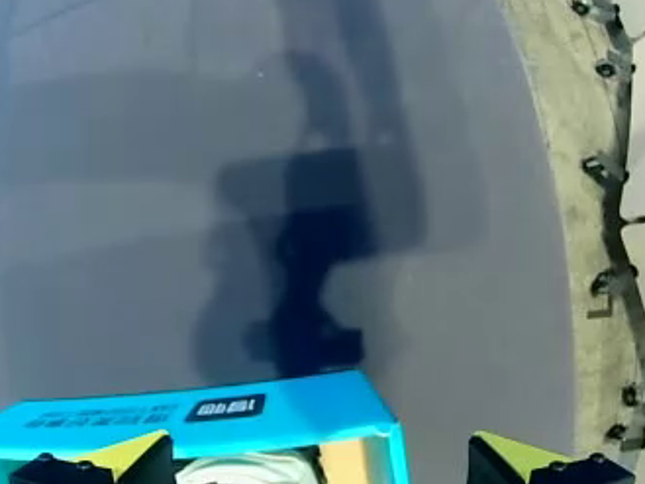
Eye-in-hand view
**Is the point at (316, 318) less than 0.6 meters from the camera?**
yes

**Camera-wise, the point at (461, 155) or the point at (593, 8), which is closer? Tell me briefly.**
the point at (461, 155)

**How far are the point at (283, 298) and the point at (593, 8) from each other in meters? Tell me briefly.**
About 1.814 meters apart.

